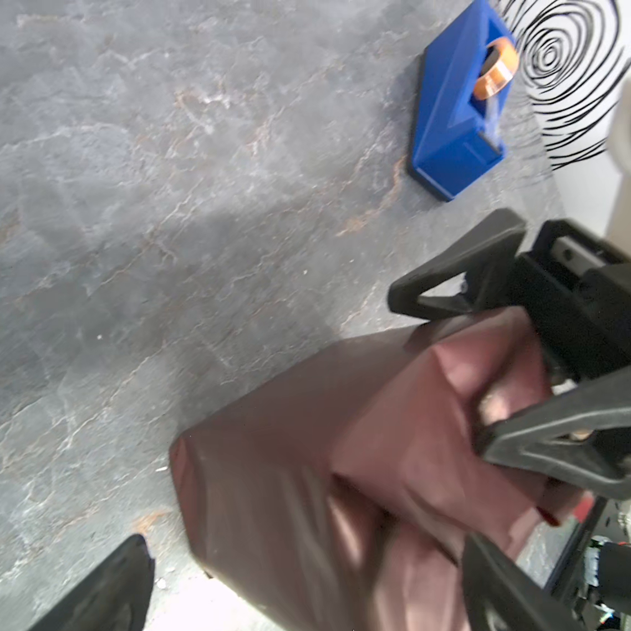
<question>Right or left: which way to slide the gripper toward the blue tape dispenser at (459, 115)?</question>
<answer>Right.</answer>
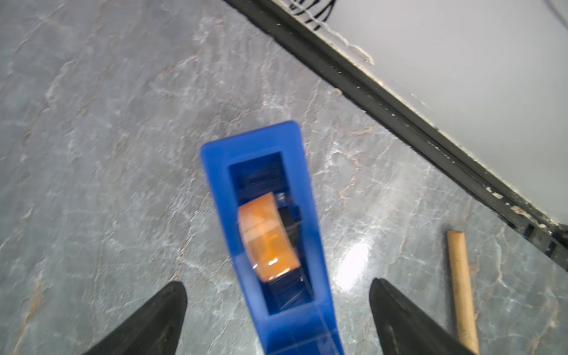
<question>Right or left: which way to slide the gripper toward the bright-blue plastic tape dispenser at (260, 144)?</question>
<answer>Left.</answer>
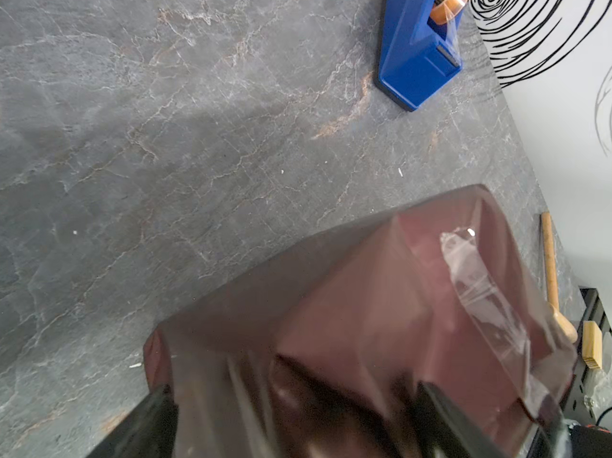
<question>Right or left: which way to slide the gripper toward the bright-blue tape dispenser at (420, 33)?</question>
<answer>Right.</answer>
